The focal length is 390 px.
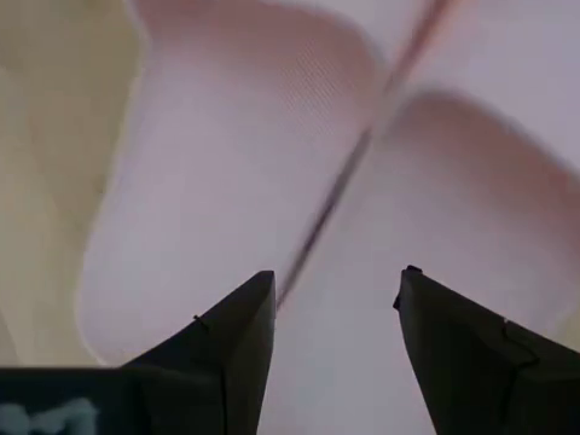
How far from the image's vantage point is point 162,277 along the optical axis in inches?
5.83

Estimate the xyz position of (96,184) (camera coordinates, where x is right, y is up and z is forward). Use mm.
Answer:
(-89, 15, 181)

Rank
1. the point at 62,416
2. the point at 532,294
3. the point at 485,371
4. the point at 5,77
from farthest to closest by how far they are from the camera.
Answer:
the point at 5,77 > the point at 532,294 > the point at 485,371 > the point at 62,416

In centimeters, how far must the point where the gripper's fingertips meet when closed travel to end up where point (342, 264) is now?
2.7

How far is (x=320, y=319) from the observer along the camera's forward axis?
0.136 metres

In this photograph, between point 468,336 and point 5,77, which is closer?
point 468,336

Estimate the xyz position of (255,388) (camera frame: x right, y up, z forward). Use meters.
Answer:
(-0.007, -0.035, 0.080)

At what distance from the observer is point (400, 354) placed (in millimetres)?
132

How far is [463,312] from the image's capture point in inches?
3.02

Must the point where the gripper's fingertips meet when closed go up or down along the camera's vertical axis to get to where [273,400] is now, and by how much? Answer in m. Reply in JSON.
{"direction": "down", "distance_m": 0.045}

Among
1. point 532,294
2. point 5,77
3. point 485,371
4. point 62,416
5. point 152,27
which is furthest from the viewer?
point 5,77

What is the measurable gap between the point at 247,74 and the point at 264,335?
9.6 centimetres

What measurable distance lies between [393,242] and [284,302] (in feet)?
0.143

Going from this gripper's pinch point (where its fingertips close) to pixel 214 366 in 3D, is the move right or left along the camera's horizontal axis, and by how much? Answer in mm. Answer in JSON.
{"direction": "left", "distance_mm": 24}

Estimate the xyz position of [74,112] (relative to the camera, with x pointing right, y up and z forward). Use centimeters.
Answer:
(-10.0, 4.8, 18.2)

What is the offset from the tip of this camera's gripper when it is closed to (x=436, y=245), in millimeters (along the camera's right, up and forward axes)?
(36, 10, 21)

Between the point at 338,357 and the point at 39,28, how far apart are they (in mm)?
199

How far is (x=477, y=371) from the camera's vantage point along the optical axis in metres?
0.066

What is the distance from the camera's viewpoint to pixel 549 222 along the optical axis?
0.409ft

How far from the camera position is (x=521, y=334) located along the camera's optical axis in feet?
0.220

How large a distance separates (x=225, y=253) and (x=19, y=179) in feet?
0.386

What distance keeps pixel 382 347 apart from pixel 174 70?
4.91 inches

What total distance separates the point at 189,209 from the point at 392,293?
79mm

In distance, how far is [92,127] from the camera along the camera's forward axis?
18.1 cm

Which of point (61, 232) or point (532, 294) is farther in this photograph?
point (61, 232)

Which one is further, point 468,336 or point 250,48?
point 250,48

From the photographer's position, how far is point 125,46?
178 mm
